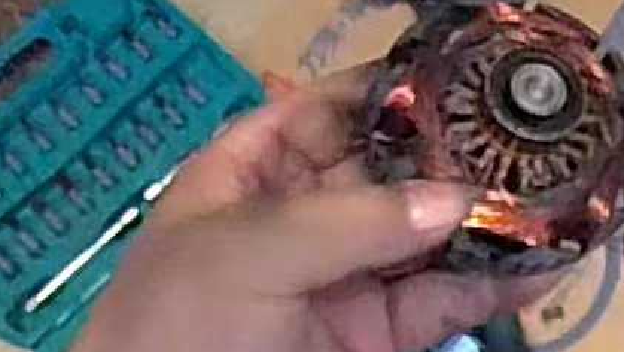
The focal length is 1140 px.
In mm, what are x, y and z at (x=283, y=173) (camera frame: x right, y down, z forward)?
(-8, -1, 320)

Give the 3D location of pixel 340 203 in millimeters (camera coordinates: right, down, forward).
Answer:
(7, 7, 281)

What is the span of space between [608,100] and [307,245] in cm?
9.7

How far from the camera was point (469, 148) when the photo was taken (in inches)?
11.79

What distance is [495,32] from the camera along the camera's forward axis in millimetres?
315

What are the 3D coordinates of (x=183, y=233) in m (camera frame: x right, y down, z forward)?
(-0.031, 0.014, 0.283)

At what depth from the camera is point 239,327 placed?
27.0cm

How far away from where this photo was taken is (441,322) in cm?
31.6

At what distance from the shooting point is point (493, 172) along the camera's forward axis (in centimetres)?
29.8

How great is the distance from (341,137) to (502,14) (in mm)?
58

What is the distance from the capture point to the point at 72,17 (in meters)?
0.898

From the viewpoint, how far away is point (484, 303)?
1.028 feet

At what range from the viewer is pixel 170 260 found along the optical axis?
0.278m

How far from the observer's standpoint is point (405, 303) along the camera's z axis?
320 millimetres
